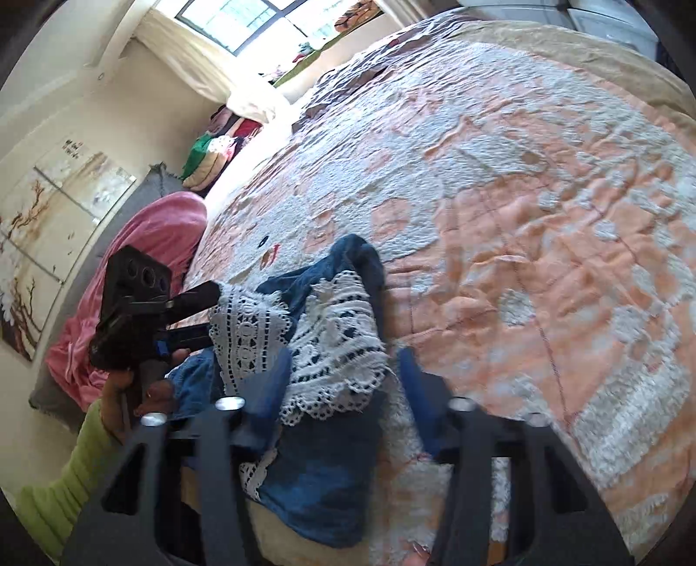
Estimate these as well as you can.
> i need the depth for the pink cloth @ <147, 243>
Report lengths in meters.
0.758 m.
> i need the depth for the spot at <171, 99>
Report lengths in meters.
1.837 m.
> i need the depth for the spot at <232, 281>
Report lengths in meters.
0.466 m.
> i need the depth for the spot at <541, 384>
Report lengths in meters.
0.101 m.
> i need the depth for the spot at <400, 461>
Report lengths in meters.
0.127 m.
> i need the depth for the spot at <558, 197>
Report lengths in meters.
0.137 m.
